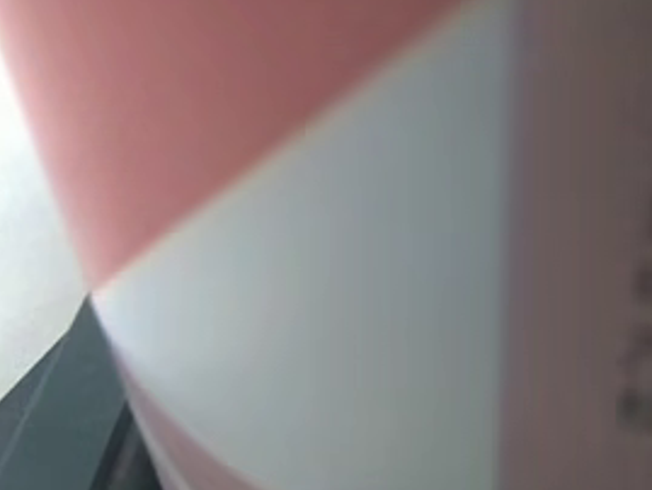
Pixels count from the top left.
Check whether the distance from the camera to the surface at 515,289 is below 7 centimeters.
[1] No
[2] Yes
=> 2
distance from camera to the surface at 76,418?
[1] 11 centimeters
[2] 7 centimeters
[3] 31 centimeters
[4] 19 centimeters
=> 2
camera to the surface at 258,10 distance pls
[1] 9 centimeters
[2] 4 centimeters
[3] 2 centimeters
[4] 1 centimeter
=> 2
